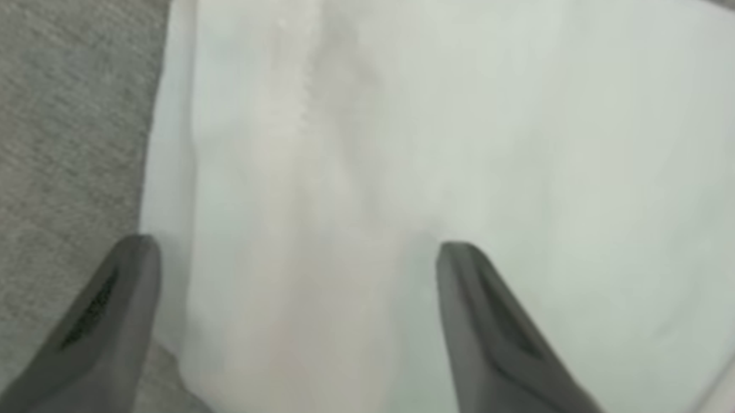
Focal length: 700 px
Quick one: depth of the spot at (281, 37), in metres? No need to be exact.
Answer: 0.11
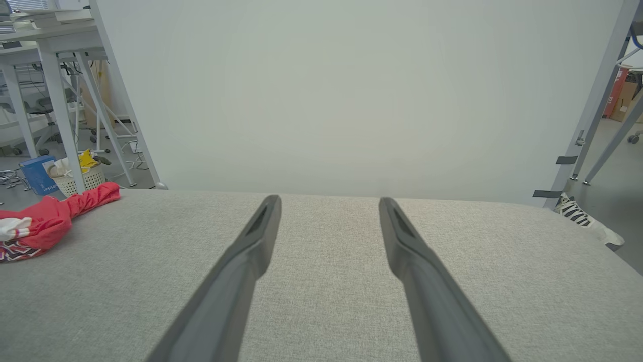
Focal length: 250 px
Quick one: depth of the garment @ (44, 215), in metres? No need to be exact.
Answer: 0.38
